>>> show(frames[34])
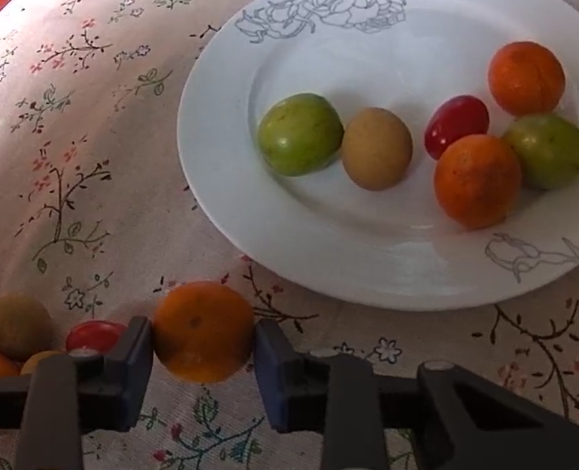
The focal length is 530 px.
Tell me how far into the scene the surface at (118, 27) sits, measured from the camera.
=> The estimated depth of the surface at (118, 27) from the camera is 12.0 in.
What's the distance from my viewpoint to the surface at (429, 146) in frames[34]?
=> From the lens, the surface at (429, 146) in frames[34] is about 7.8 in away.
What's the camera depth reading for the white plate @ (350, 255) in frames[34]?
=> The z-distance from the camera to the white plate @ (350, 255) in frames[34] is 7.1 in.
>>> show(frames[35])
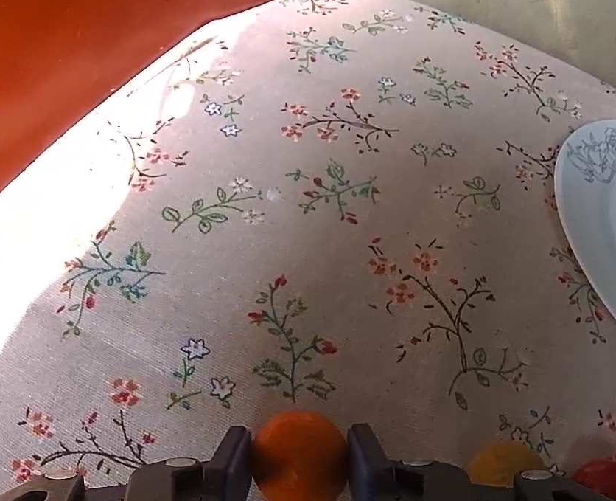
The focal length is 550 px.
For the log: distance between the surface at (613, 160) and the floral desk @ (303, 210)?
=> The Euclidean distance from the surface at (613, 160) to the floral desk @ (303, 210) measures 7.2 in.
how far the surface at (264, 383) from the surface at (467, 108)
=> The 3D distance between the surface at (264, 383) and the surface at (467, 108) comes to 8.3 in.
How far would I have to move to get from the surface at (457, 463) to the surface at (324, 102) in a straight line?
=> The surface at (457, 463) and the surface at (324, 102) are 8.0 in apart.
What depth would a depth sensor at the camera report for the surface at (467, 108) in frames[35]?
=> Looking through the camera, the surface at (467, 108) in frames[35] is about 12.2 in away.
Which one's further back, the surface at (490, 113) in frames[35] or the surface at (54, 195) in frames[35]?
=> Of the surface at (490, 113) in frames[35] and the surface at (54, 195) in frames[35], the one with the larger depth is the surface at (490, 113) in frames[35].
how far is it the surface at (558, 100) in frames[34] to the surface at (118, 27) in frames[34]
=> The distance separating the surface at (558, 100) in frames[34] and the surface at (118, 27) in frames[34] is roughly 10.1 in.
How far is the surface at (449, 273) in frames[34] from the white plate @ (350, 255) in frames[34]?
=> The surface at (449, 273) in frames[34] and the white plate @ (350, 255) in frames[34] sit about 1.4 in from each other.
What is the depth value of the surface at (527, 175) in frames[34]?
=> The surface at (527, 175) in frames[34] has a depth from the camera of 6.9 in.
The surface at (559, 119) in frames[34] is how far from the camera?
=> The estimated depth of the surface at (559, 119) in frames[34] from the camera is 6.7 in.
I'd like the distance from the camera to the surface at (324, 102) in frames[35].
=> The estimated depth of the surface at (324, 102) in frames[35] from the camera is 11.8 in.
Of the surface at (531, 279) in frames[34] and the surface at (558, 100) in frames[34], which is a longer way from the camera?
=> Measured from the camera, the farther of the surface at (531, 279) in frames[34] and the surface at (558, 100) in frames[34] is the surface at (558, 100) in frames[34].
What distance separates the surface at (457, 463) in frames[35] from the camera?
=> As far as I can tell, the surface at (457, 463) in frames[35] is 6.9 in from the camera.
